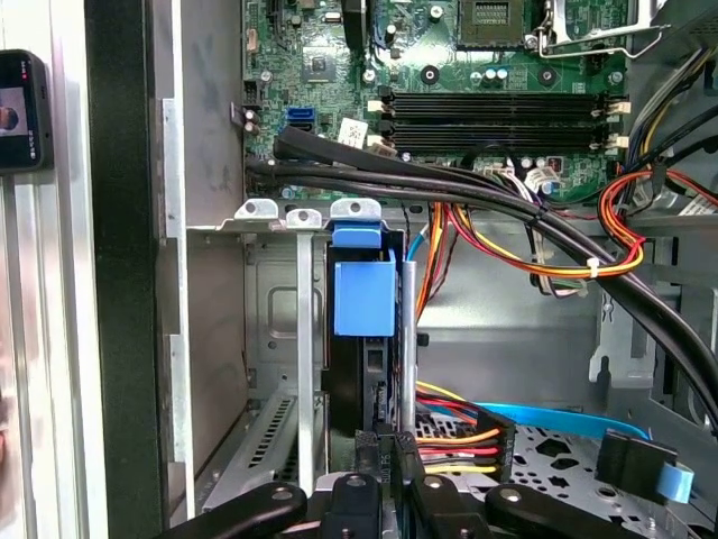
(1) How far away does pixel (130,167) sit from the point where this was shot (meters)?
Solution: 0.137 m.
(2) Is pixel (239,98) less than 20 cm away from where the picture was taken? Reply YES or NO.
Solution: NO.
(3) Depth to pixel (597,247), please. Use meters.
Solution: 0.219 m.
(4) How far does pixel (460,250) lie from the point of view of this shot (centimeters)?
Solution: 31.3 cm.
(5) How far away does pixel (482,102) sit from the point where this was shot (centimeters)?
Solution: 28.2 cm.
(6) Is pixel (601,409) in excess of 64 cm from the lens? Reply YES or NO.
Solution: NO.
